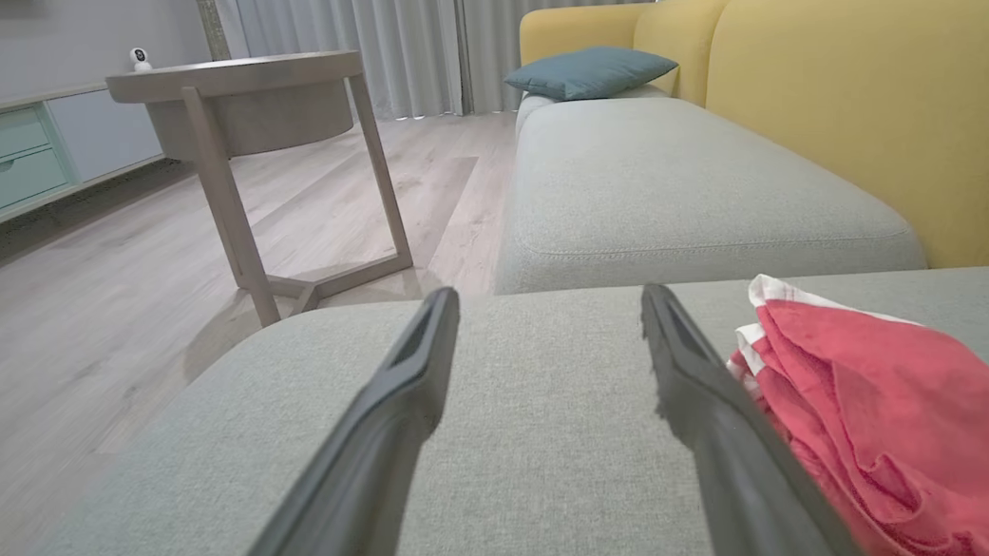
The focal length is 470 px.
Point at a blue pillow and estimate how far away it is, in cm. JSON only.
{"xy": [591, 70], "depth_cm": 160.6}
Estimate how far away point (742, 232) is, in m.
0.59
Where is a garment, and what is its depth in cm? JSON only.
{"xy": [899, 429], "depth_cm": 19.0}
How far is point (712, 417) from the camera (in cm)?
7.4
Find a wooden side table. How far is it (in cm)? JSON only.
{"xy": [242, 87], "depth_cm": 76.3}
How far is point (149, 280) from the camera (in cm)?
132.1
